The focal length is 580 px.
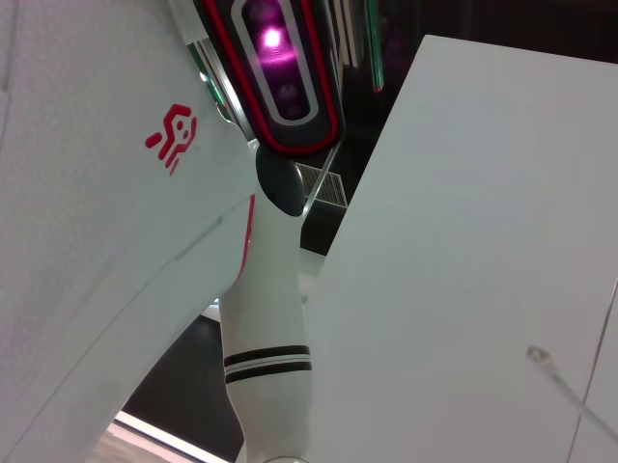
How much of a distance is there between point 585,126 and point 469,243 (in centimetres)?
25.5

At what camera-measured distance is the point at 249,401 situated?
41.8 cm

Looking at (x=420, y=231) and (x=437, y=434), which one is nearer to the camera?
(x=437, y=434)

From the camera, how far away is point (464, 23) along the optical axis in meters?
3.230

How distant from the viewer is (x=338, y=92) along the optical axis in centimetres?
28.8

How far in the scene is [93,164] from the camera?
22.9 cm

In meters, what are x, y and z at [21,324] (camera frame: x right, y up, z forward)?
(-0.113, -0.035, 0.227)

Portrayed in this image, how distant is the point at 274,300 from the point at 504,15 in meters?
3.100

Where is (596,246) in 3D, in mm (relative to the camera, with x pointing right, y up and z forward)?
(385, -18, 811)

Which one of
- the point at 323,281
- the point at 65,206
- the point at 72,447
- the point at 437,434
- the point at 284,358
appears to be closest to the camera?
the point at 65,206

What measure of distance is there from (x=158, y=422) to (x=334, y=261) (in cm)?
498.3

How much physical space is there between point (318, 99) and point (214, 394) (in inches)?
209.26

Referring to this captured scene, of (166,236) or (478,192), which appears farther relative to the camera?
(478,192)

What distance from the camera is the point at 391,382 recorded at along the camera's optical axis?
786 mm

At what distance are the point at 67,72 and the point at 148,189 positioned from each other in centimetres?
7.0

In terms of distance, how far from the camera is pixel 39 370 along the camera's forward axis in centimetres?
24.6

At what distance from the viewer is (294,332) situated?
443 millimetres

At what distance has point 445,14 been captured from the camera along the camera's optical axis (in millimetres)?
3237

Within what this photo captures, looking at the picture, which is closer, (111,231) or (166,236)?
(111,231)

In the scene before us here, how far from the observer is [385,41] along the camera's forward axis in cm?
353.0

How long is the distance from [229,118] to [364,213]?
0.586 m

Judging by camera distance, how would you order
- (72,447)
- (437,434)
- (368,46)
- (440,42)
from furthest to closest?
(368,46) → (440,42) → (437,434) → (72,447)

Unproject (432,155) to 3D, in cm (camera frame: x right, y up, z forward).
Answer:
(18.2, 12.2, 91.4)
